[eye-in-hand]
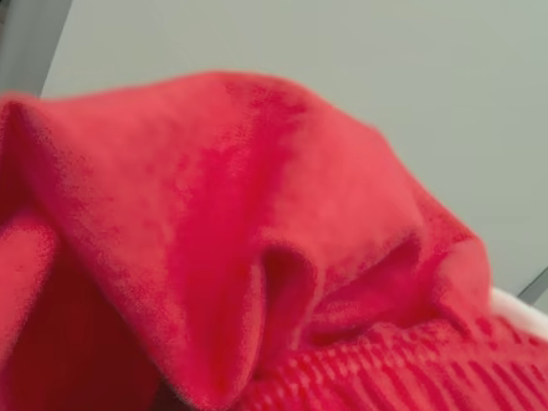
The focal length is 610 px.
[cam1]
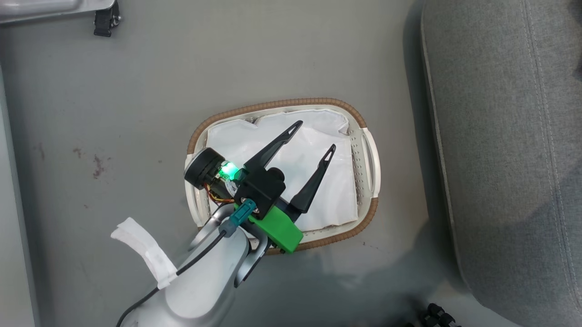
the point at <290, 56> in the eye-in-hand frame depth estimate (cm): 54.4
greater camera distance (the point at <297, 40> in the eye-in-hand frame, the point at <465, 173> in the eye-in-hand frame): point at <465, 173> in the eye-in-hand frame
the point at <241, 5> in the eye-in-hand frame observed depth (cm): 49.2
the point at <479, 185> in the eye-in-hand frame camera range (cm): 80.8
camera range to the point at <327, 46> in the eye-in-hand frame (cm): 55.5
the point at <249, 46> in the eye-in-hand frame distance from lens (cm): 51.8
